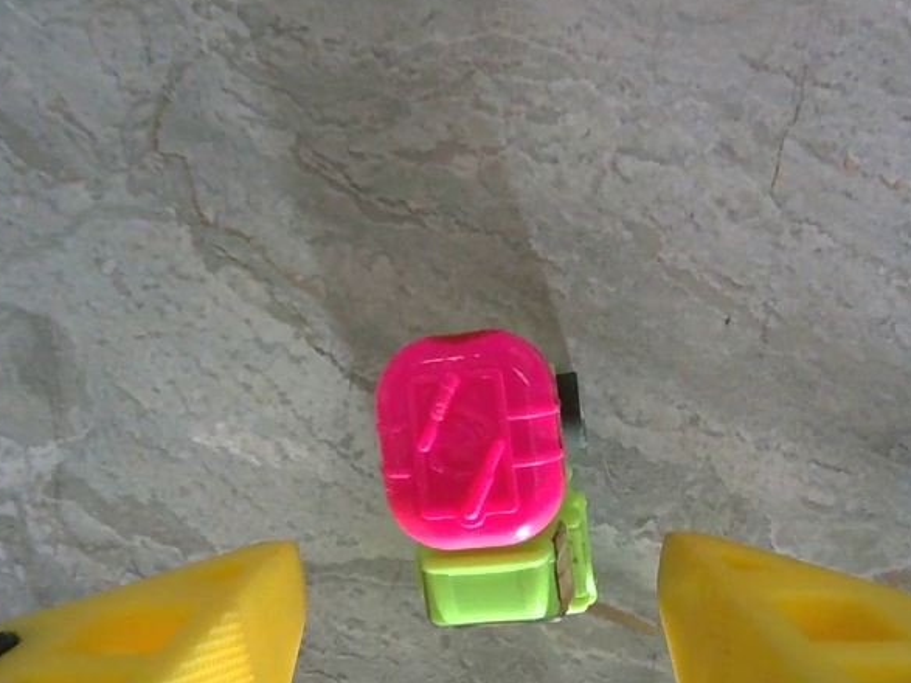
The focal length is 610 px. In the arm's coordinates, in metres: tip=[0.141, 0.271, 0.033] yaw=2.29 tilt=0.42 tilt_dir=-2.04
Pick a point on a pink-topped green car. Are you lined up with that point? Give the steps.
Pink-topped green car: at (477, 468)
Spot straight below the gripper: (482, 566)
Offset right in the picture ≈ 0.002 m
Offset up in the picture ≈ 0.020 m
Picture right, in the arm's axes = (cos(yaw), sin(yaw)) = (cos(2.29), sin(2.29)) = (-0.659, 0.752)
Picture up, in the arm's axes = (-sin(yaw), cos(yaw)) = (-0.752, -0.659)
Move = offset right · picture right + offset up · picture up = 0.002 · (-0.659, 0.752) + 0.020 · (-0.752, -0.659) = (-0.016, -0.012) m
New position = tip + move = (0.141, 0.271) + (-0.016, -0.012) = (0.125, 0.259) m
Distance to move = √((-0.016)² + (-0.012)²) = 0.02000 m
Lined up (within 0.02 m)? 0.02000 ≥ 0.02, so no
